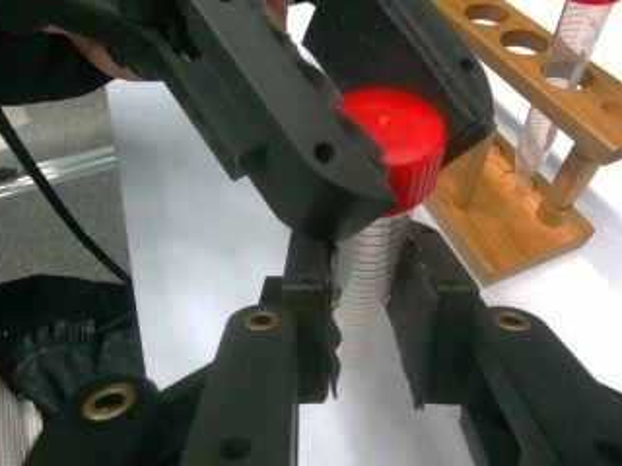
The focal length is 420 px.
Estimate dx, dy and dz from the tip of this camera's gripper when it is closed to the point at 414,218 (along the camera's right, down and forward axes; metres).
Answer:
(0.051, -0.015, 0.138)

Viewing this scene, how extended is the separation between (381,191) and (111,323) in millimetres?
301

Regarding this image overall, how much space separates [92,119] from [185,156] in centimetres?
124.6

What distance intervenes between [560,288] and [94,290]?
0.310 m

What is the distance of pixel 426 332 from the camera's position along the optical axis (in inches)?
2.97

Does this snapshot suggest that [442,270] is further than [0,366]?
No

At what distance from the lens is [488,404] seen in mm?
69

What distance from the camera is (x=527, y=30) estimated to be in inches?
8.19

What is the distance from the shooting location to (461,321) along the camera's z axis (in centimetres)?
7.4

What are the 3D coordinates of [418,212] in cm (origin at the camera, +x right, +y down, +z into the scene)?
(6.5, -1.2, 25.3)

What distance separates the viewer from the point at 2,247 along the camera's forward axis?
1.071 m

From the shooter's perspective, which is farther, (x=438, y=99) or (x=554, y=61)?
(x=554, y=61)

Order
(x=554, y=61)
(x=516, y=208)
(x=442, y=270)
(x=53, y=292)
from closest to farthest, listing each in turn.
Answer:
1. (x=442, y=270)
2. (x=554, y=61)
3. (x=516, y=208)
4. (x=53, y=292)

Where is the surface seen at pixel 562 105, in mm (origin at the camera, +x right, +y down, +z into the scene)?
(106, -54, 175)

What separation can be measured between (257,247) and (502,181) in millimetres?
148

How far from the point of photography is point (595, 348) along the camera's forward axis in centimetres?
19.9

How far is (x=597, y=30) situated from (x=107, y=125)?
1.396m

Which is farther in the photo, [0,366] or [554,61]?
[0,366]

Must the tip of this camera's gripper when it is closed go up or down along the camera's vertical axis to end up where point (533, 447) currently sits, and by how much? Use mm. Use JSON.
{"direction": "down", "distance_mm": 18}

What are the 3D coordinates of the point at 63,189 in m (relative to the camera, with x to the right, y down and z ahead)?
(-0.680, -0.120, 1.170)

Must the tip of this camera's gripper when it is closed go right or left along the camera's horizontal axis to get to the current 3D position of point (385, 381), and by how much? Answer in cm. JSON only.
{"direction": "right", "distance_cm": 2.4}

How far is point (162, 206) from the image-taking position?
26.8 cm

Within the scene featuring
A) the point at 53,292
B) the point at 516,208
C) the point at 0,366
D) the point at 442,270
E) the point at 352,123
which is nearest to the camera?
the point at 352,123

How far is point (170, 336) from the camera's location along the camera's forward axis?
21.6cm

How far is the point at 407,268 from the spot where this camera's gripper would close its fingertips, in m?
0.028

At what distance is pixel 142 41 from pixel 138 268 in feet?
0.652

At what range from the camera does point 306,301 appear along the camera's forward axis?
7.3 cm
